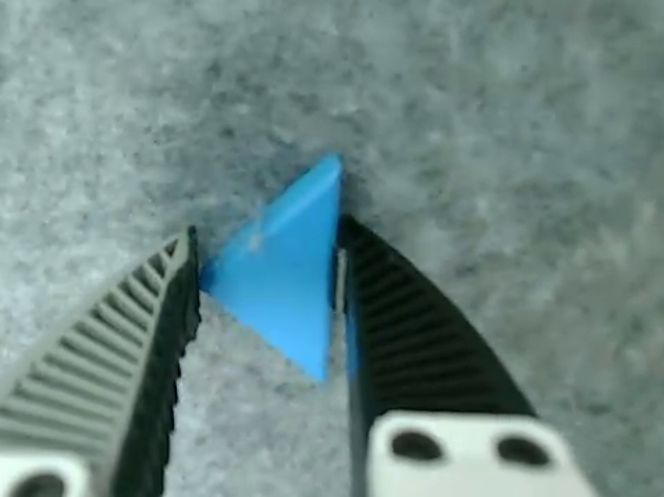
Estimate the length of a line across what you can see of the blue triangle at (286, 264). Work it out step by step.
Actual span ≈ 2.4 cm
Edge pixels: (209, 260), (334, 268)
Span in pixels = √((334 - 209)² + (268 - 260)²) = 125 px
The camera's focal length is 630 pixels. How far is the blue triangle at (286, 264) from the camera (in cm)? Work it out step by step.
Depth = focal length × actual span / span in pixels = 630 × 2.4 / 125 = 12.1 cm
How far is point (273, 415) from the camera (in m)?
0.140
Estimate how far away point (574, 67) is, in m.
0.109
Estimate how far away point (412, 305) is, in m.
0.101
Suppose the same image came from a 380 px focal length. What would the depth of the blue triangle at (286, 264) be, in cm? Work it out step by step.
Depth = focal length × actual span / span in pixels = 380 × 2.4 / 125 = 7.3 cm
